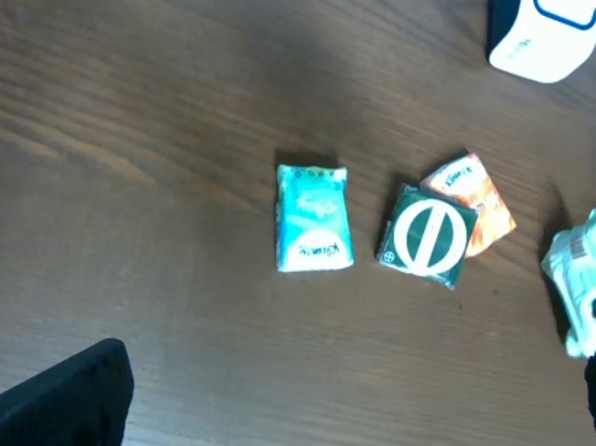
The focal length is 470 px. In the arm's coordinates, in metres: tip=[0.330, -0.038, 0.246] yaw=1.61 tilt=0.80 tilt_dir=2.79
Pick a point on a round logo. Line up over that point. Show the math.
Round logo: at (444, 212)
Where the gripper would land: (217, 339)
Offset right in the picture ≈ 0.154 m
Offset up in the picture ≈ 0.094 m
Picture right, in the arm's axes = (cos(yaw), sin(yaw)) = (cos(1.61), sin(1.61)) = (-0.039, 0.999)
Picture up, in the arm's axes = (-sin(yaw), cos(yaw)) = (-0.999, -0.039)
Move = offset right · picture right + offset up · picture up = 0.154 · (-0.039, 0.999) + 0.094 · (-0.999, -0.039) = (-0.100, 0.150) m
Target = tip + move = (0.330, -0.038) + (-0.100, 0.150) = (0.230, 0.112) m
Length of the move = √((-0.100)² + 0.150²) = 0.180 m
Lined up before moving (within 0.02 m)? 0.180 ≥ 0.02, so no
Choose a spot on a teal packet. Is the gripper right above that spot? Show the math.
Teal packet: at (314, 236)
Where the gripper would land: (217, 339)
Offset right in the picture ≈ 0.057 m
Offset up in the picture ≈ 0.071 m
Picture right, in the arm's axes = (cos(yaw), sin(yaw)) = (cos(1.61), sin(1.61)) = (-0.039, 0.999)
Picture up, in the arm's axes = (-sin(yaw), cos(yaw)) = (-0.999, -0.039)
Move = offset right · picture right + offset up · picture up = 0.057 · (-0.039, 0.999) + 0.071 · (-0.999, -0.039) = (-0.073, 0.054) m
Target = tip + move = (0.330, -0.038) + (-0.073, 0.054) = (0.257, 0.016) m
Length of the move = √((-0.073)² + 0.054²) = 0.091 m
Lined up (within 0.02 m)? 0.091 ≥ 0.02, so no
